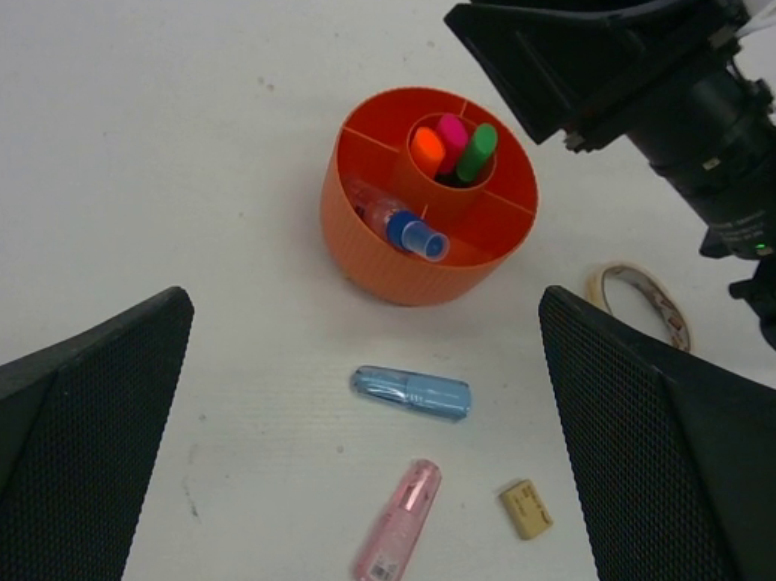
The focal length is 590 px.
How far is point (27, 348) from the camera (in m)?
0.369
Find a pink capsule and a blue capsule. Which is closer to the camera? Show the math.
Pink capsule: pixel (398, 542), depth ≈ 36.0 cm
Blue capsule: pixel (411, 392), depth ≈ 40.7 cm
Depths: 36.0 < 40.7
Closer: pink capsule
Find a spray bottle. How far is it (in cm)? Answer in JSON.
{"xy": [414, 233], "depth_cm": 34.1}
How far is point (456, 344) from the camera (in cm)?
44.8
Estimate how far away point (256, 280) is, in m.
0.431
